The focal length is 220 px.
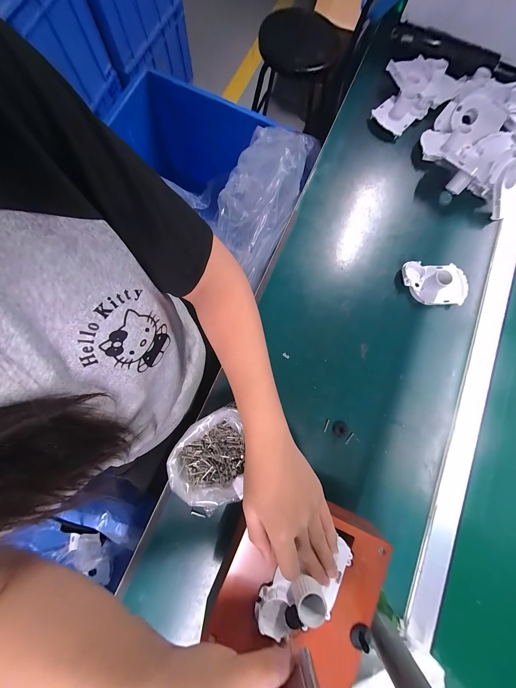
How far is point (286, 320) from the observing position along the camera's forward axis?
0.350 m

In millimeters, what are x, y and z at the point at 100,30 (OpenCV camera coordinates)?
(-548, -1095, 772)

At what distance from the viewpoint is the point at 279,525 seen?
0.624 feet

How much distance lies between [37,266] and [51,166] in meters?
0.063

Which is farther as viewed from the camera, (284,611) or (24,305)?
(284,611)

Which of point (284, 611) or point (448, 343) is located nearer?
point (284, 611)

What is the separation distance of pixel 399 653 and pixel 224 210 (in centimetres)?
65.2

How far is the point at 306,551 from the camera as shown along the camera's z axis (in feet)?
0.697

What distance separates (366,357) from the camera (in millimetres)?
341

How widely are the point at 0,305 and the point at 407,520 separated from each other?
1.557 feet

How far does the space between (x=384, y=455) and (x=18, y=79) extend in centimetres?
47.6

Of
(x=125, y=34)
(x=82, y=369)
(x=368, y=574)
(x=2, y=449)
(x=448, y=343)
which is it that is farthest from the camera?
(x=125, y=34)

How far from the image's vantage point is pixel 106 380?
0.223m

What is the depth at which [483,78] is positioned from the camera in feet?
1.282

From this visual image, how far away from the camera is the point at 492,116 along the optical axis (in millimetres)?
367

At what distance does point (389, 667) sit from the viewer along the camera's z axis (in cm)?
20.2

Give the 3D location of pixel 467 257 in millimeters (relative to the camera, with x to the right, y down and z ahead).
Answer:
(359, -147, 378)

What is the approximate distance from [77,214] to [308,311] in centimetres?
28.9

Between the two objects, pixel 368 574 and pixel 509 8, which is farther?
pixel 509 8

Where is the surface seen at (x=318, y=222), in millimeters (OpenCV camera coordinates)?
(106, -213, 386)

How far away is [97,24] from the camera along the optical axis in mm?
758

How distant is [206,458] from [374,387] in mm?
260

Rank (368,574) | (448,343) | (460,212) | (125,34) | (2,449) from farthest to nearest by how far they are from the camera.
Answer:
(125,34) > (460,212) > (448,343) > (368,574) > (2,449)
